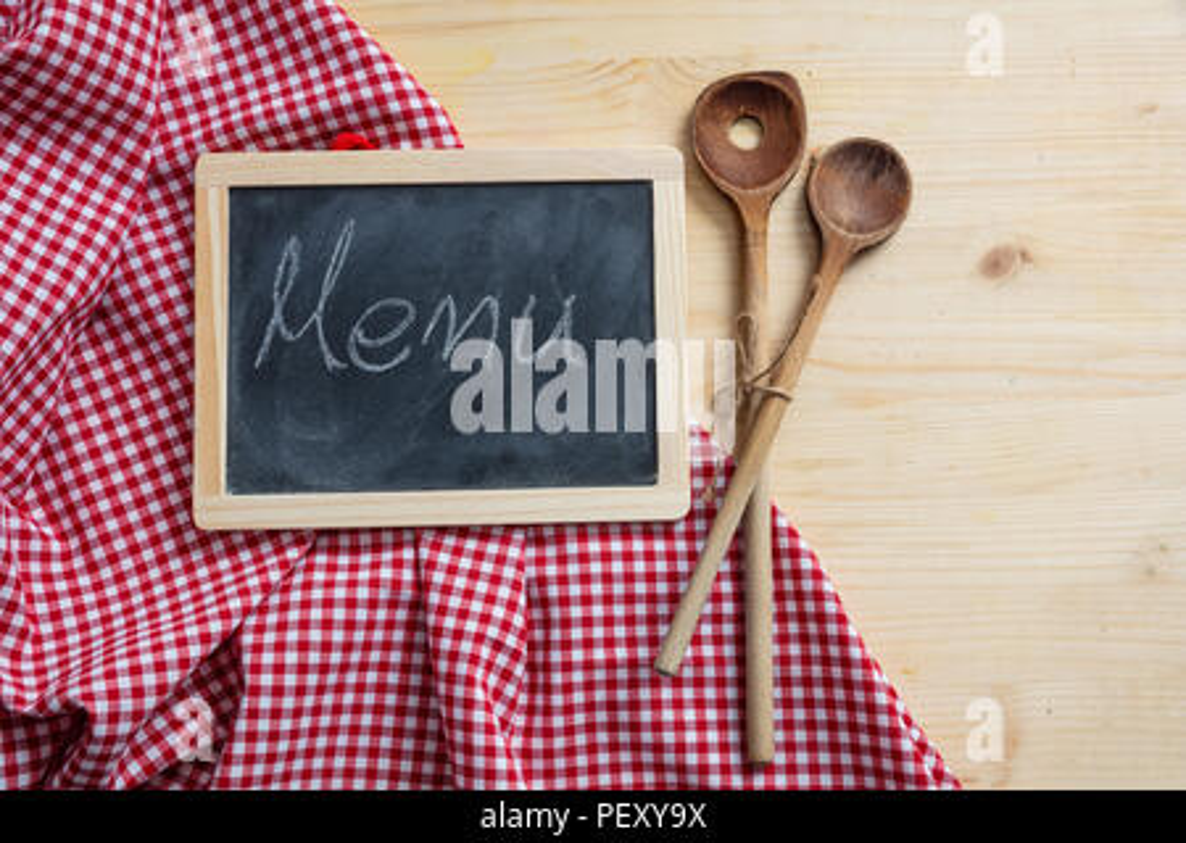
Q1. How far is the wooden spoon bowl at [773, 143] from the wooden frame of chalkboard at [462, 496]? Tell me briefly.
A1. Best guess: 21.0cm.

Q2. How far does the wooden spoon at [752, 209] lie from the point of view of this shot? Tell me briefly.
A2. Looks like 75.6cm.

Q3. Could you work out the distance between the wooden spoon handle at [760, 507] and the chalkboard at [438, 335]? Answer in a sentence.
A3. I'd say 15.8cm.

